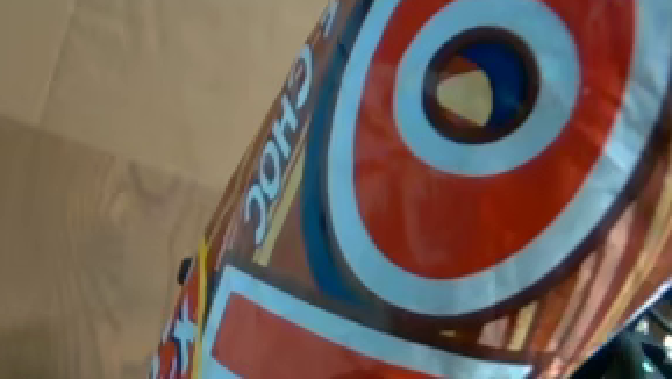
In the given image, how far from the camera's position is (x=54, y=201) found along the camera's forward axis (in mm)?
740

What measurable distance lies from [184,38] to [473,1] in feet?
2.75

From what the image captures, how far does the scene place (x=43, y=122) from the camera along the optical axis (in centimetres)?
86.9

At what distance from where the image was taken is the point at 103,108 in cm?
88.1

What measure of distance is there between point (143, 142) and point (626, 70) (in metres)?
0.89

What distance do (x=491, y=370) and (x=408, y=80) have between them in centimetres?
2.4

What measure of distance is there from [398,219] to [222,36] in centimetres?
84.2

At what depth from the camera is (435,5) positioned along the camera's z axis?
0.07 m

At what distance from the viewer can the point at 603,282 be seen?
0.06 meters

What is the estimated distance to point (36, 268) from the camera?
62.1 centimetres

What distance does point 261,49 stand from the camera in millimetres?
892

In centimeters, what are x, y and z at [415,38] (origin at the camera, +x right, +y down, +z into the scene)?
(0.6, -1.2, 6.5)

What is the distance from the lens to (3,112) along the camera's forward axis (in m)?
0.85

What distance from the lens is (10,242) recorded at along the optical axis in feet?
2.08

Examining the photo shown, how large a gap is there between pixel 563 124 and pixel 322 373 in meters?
0.03

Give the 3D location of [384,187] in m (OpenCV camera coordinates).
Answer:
(0.004, 0.000, 0.064)

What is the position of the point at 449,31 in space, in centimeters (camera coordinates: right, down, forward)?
(0.9, -1.2, 6.4)
